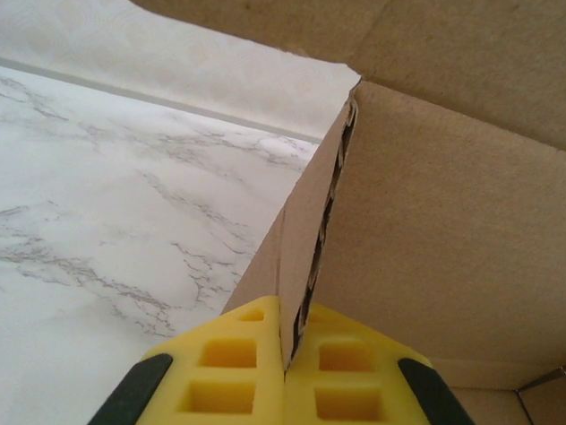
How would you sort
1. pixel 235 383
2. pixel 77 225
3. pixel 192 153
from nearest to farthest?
1. pixel 235 383
2. pixel 77 225
3. pixel 192 153

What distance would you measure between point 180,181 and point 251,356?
0.884ft

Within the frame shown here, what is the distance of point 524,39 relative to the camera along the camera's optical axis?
6.5 centimetres

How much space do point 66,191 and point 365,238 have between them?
0.247 meters

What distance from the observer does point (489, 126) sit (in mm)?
88

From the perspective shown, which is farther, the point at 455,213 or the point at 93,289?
the point at 93,289

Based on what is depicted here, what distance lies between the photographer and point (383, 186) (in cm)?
10.4

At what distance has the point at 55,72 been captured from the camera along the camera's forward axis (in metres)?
0.367

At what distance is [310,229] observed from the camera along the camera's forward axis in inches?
3.08

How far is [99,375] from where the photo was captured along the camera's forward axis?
19.8 cm

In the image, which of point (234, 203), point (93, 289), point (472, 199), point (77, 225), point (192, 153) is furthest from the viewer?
point (192, 153)

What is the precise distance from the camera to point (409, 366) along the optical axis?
0.062 meters

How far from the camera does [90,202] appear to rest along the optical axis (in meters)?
0.271

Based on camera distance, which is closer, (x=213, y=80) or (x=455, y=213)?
(x=455, y=213)

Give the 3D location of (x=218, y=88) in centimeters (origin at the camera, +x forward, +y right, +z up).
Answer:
(42.0, -7.8, 14.9)

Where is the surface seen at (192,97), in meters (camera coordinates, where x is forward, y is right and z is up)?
(0.421, -0.109, 0.139)

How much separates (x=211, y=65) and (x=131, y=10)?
94 millimetres

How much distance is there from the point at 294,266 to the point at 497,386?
11.33 inches

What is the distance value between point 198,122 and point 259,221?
0.146 metres

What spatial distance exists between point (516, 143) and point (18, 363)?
0.248m

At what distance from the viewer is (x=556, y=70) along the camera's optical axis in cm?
7.1

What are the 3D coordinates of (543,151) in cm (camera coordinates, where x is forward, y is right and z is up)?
(9.8, 7.3, 1.7)

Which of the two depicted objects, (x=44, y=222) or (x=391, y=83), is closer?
(x=391, y=83)
